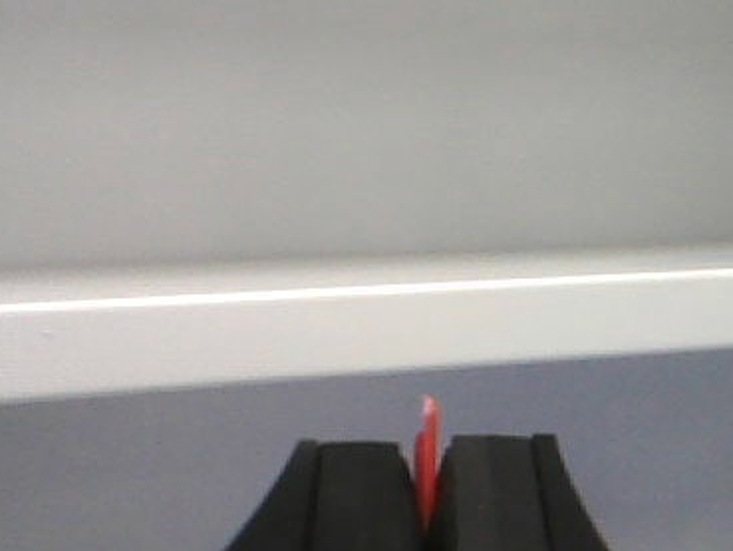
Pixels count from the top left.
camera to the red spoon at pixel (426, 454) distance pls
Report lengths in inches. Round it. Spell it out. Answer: Four inches
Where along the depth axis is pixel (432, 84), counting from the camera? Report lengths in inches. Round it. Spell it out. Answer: Twenty-two inches
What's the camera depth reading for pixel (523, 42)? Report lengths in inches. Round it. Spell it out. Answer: Twenty-three inches
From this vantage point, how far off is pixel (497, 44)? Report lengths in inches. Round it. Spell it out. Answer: Twenty-three inches
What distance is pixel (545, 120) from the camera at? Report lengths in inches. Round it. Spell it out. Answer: Twenty-three inches
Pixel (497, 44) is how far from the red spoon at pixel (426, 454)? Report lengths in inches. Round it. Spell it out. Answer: Nineteen inches
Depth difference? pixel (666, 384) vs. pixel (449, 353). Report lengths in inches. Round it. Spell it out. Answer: Fifteen inches
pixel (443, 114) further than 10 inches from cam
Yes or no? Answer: Yes
